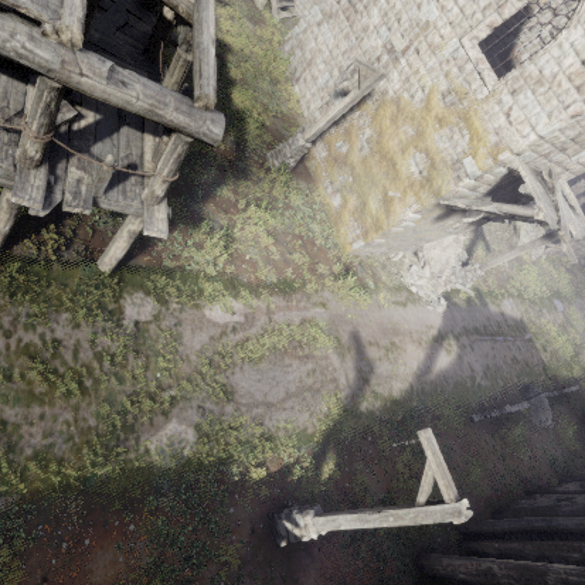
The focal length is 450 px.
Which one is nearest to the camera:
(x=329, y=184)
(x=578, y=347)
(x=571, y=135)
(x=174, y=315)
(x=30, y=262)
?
(x=30, y=262)

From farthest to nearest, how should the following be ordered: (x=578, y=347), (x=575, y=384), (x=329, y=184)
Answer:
(x=578, y=347)
(x=575, y=384)
(x=329, y=184)

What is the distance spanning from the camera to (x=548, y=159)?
49.7 feet

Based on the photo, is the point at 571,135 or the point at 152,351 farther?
the point at 571,135

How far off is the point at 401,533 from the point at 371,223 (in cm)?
993

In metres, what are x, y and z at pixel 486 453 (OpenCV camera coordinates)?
(7.09, 5.95, 17.95)

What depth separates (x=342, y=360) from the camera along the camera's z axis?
15.0m

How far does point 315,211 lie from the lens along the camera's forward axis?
1751 centimetres

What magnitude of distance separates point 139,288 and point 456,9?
13.1m

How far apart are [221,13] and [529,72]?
14.0 metres

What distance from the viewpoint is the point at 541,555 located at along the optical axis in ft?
44.4

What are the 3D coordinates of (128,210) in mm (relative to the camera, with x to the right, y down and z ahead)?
(-3410, -1701, 8975)

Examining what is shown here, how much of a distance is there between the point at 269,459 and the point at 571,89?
41.2 feet

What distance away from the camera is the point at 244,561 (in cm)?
1030

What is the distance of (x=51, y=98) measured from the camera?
6.63 meters

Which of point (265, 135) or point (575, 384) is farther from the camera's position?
point (575, 384)

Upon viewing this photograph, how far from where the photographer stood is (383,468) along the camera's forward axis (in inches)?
565

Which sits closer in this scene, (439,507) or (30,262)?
(439,507)

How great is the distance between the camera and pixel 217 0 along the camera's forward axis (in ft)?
67.1

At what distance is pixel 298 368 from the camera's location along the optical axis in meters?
13.6

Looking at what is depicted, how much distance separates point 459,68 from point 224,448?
13259mm

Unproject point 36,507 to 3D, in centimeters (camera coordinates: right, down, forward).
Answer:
(-467, 389, 800)

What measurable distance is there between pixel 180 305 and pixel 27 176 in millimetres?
5135
